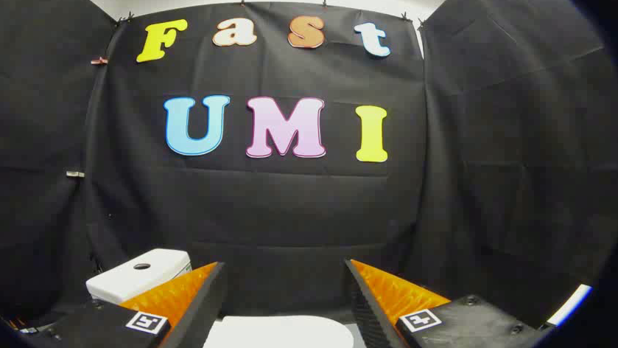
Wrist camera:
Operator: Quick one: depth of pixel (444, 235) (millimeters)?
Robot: Approx. 939 mm.
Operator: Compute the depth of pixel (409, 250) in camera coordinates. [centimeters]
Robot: Approx. 108.1 cm.
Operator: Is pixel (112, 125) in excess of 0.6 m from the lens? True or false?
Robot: True.
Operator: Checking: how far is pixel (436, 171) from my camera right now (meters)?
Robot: Approx. 1.037 m.
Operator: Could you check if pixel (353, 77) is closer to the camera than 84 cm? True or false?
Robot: False.
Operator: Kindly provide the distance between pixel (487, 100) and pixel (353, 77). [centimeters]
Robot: Approx. 67.5 cm.
